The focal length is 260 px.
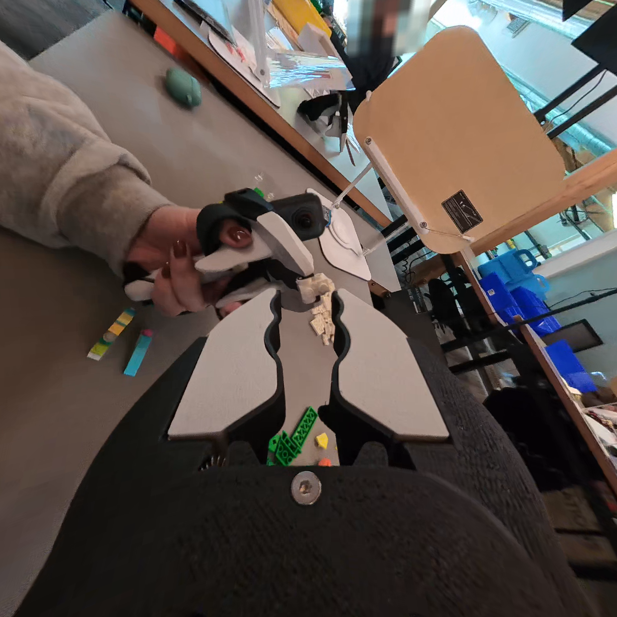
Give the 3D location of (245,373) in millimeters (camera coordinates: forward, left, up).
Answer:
(79, 19, -20)

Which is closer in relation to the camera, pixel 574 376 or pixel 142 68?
pixel 142 68

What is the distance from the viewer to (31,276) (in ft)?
0.638

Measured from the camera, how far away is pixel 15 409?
0.160m

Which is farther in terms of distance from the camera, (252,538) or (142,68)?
(142,68)

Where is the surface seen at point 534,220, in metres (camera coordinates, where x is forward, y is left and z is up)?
(2.343, -2.046, 0.798)

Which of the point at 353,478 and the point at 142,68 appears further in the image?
the point at 142,68

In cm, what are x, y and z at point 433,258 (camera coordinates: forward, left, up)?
(286.0, -138.3, 55.6)

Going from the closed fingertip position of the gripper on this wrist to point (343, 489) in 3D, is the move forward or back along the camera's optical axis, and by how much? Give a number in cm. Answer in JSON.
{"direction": "back", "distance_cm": 9.5}

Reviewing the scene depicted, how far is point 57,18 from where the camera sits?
1279 mm

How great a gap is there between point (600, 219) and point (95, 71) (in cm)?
511.8

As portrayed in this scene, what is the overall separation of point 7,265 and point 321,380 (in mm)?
316

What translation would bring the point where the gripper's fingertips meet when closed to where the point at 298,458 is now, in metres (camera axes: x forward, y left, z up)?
(0.133, 0.010, -0.169)

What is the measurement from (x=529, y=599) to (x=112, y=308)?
274 mm

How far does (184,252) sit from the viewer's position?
0.594ft

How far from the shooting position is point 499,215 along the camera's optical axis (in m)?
0.458

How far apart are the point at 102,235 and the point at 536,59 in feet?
21.526

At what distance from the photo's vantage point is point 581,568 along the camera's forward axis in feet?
3.927

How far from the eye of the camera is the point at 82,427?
0.176 meters

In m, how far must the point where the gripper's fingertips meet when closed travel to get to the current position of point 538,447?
1.711

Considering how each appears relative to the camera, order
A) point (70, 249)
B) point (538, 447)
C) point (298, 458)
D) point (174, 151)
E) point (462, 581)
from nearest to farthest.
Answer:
point (462, 581)
point (70, 249)
point (298, 458)
point (174, 151)
point (538, 447)

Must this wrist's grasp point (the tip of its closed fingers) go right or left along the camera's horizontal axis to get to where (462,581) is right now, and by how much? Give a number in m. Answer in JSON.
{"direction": "right", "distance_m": 0.024}

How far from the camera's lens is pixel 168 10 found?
0.426m

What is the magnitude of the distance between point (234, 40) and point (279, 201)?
548 mm

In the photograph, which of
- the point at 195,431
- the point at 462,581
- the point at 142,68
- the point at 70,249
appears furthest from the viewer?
the point at 142,68

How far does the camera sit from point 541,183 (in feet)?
1.417

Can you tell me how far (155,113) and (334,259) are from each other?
0.362 m
